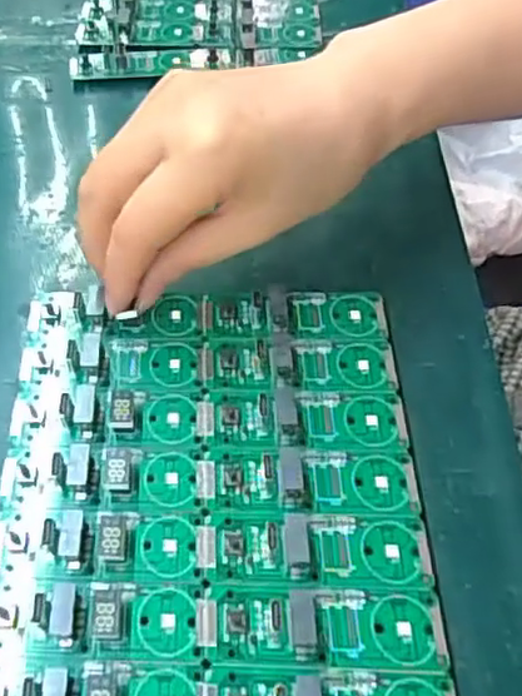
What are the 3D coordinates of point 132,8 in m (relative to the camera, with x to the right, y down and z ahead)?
(-0.074, -0.195, 0.397)

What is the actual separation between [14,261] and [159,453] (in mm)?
119

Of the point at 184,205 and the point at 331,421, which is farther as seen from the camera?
the point at 331,421

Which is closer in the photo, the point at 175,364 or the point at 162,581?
the point at 162,581

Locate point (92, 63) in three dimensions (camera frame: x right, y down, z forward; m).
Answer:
(-0.091, -0.153, 0.375)

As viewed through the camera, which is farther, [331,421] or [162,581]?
[331,421]

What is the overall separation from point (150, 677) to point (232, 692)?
2.4 centimetres

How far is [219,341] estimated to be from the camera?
28.9cm

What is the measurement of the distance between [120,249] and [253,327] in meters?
0.066

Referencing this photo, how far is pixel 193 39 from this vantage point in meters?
0.395

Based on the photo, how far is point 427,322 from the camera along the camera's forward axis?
0.321m

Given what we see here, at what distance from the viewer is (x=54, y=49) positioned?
39.2cm

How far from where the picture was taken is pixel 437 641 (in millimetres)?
246

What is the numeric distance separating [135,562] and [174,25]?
0.296m

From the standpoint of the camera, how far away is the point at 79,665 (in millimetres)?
231

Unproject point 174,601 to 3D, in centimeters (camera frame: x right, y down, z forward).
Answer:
(-2.8, 7.6, 24.3)

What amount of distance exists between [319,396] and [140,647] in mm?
102

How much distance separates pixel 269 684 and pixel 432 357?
137 millimetres

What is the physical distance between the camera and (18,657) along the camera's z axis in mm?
231

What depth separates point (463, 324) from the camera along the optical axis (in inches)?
12.60

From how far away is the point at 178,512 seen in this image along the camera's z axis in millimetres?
256
